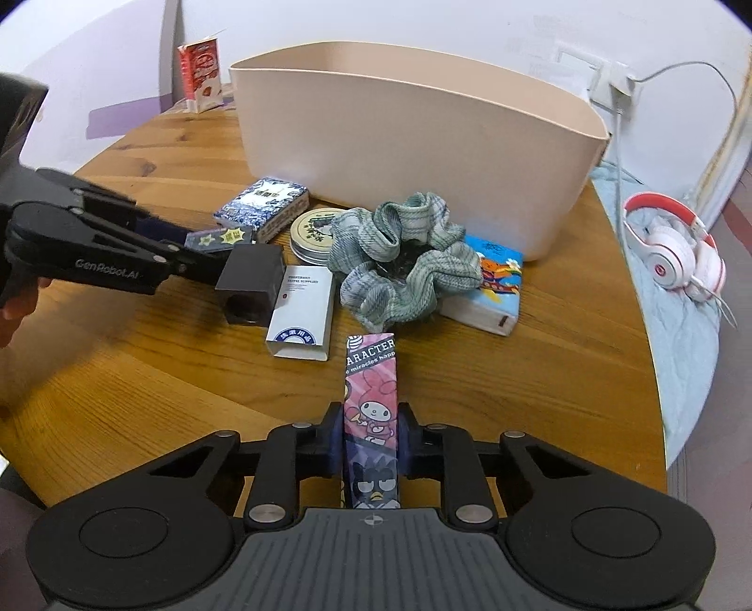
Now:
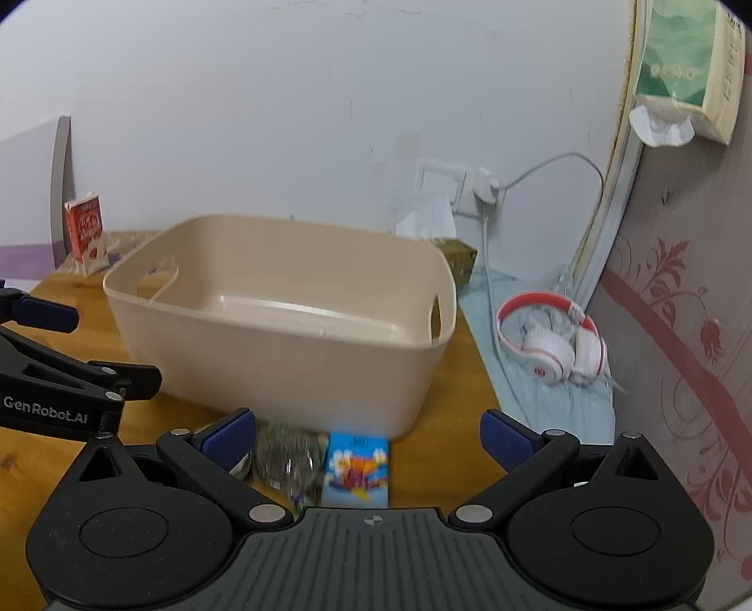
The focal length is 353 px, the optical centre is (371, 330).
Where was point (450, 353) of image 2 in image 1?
[581, 211]
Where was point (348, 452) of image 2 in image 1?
[480, 253]
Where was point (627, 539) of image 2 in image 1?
on the gripper
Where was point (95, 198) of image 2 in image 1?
[213, 40]
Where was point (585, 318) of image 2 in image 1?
[708, 236]
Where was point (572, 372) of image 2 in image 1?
[691, 282]
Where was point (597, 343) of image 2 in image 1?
[717, 261]
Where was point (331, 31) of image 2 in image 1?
out of view
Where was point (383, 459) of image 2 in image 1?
[517, 270]
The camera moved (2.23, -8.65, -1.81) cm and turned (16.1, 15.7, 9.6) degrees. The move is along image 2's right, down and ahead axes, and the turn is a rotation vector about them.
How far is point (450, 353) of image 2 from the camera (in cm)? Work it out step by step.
Match in image 1: (581, 211)
Lens distortion: too large to triangulate
Depth ≈ 42.6 cm
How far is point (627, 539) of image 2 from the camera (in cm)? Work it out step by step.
Match in image 1: it moves with the camera, so can't triangulate
Depth ≈ 4.1 cm
